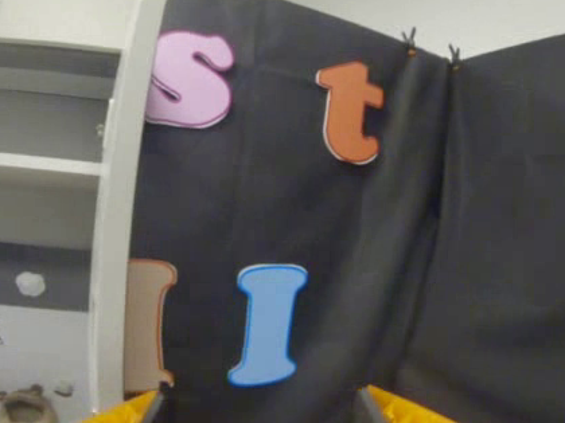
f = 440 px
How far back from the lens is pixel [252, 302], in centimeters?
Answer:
81.2 cm
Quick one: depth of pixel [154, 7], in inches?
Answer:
8.5 in
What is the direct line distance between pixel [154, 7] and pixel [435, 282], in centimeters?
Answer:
90.1 cm
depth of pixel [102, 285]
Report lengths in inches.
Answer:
7.7 in
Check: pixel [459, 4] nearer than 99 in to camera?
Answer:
yes
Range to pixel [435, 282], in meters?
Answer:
0.942 m
